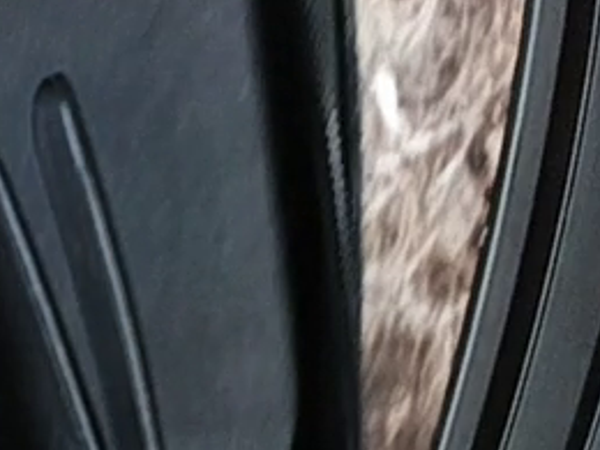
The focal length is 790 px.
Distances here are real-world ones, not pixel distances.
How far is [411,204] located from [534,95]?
0.108ft

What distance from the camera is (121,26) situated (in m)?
0.096

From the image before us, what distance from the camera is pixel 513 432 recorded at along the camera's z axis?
152 mm

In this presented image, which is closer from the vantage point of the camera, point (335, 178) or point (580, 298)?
point (335, 178)

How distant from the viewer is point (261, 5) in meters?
0.106

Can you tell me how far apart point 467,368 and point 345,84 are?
58 mm

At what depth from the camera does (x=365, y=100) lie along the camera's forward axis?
0.120 metres

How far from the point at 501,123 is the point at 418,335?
0.129ft

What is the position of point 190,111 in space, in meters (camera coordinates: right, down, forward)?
(-0.014, -0.015, 0.103)

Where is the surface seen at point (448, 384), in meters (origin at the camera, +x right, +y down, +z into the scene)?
(0.027, 0.028, 0.140)

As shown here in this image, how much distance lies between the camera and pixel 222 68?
10.5 cm

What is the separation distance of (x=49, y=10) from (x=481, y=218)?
0.081 m

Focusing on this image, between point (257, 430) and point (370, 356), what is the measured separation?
0.076ft

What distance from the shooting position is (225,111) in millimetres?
106

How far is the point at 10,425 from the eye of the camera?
3.70 inches

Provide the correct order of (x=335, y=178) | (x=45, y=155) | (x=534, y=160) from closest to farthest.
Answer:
(x=45, y=155) → (x=335, y=178) → (x=534, y=160)

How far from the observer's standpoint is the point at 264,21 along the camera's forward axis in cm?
10.7

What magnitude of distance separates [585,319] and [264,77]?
0.088m

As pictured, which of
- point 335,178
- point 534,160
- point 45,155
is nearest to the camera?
point 45,155

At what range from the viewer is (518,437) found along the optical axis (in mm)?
153

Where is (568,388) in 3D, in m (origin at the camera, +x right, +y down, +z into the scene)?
(0.057, 0.033, 0.158)

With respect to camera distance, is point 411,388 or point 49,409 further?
point 411,388

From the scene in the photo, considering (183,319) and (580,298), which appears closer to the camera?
(183,319)
